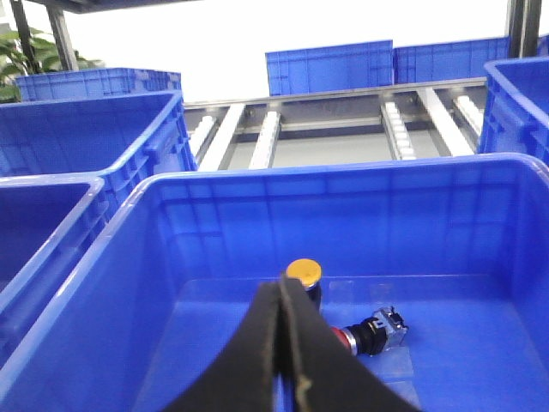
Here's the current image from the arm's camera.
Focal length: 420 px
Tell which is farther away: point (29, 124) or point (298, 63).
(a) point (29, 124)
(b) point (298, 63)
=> (b) point (298, 63)
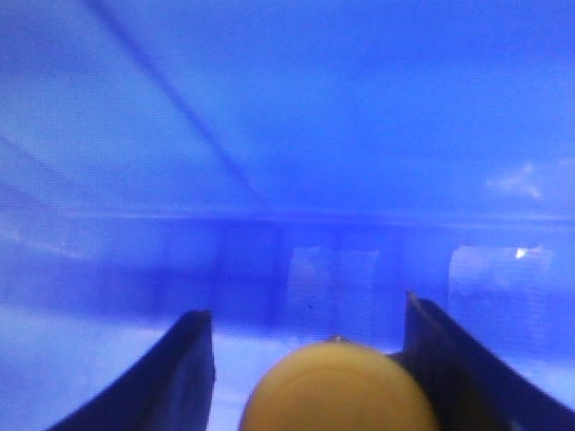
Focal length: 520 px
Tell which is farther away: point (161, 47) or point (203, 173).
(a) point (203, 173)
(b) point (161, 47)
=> (a) point (203, 173)
